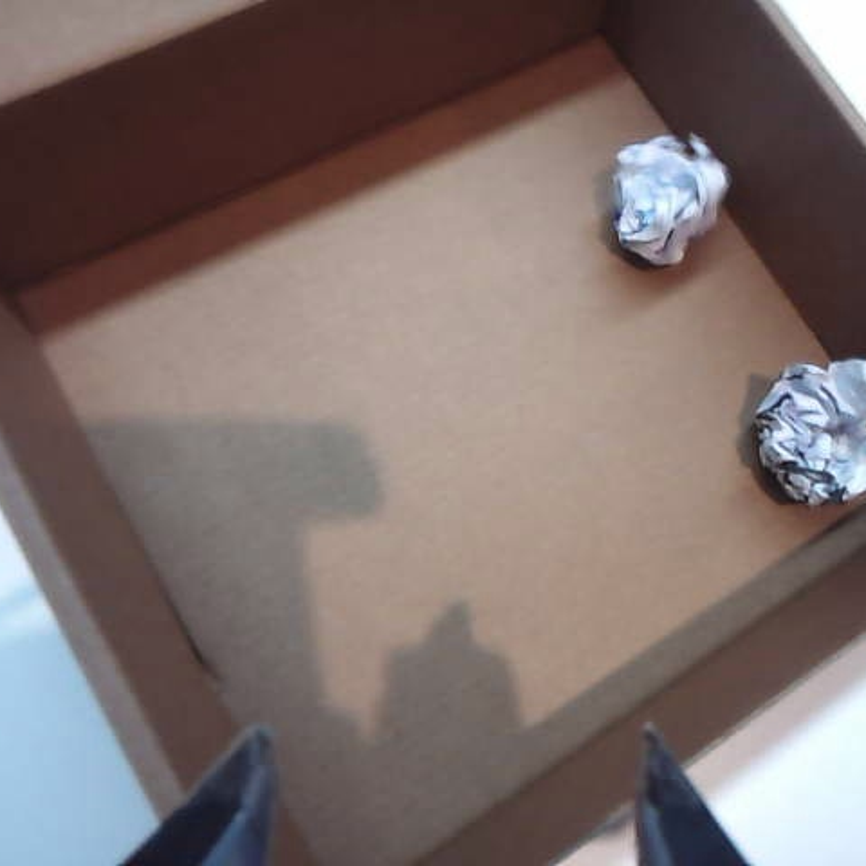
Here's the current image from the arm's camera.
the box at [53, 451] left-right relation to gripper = left
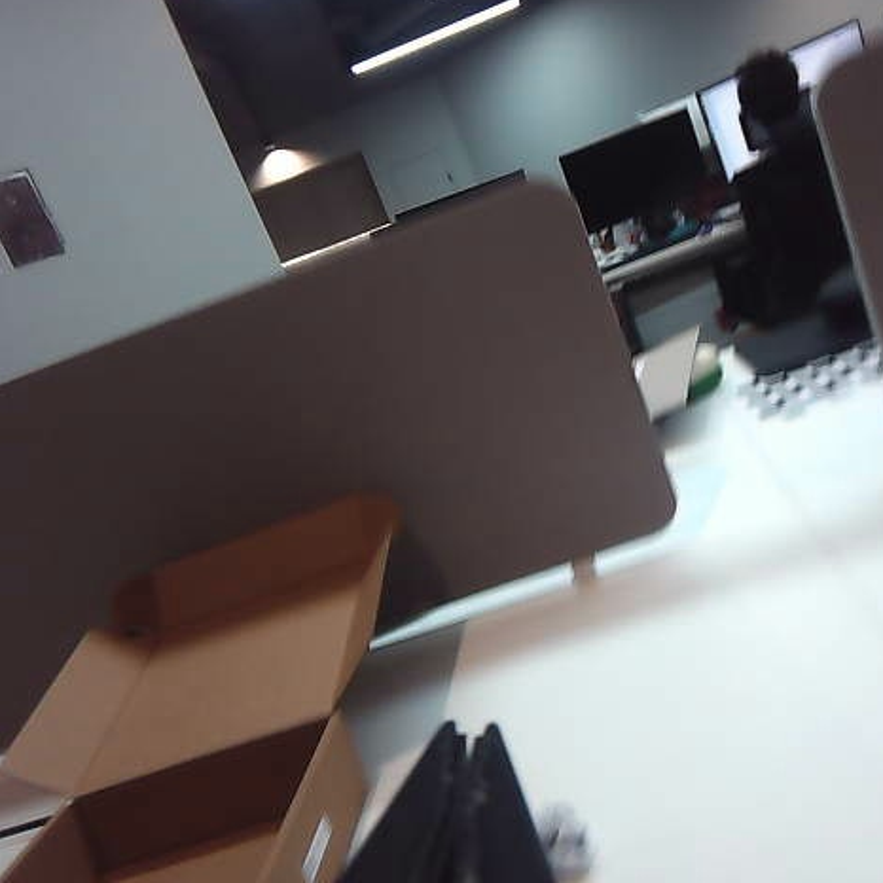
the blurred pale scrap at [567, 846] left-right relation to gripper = right
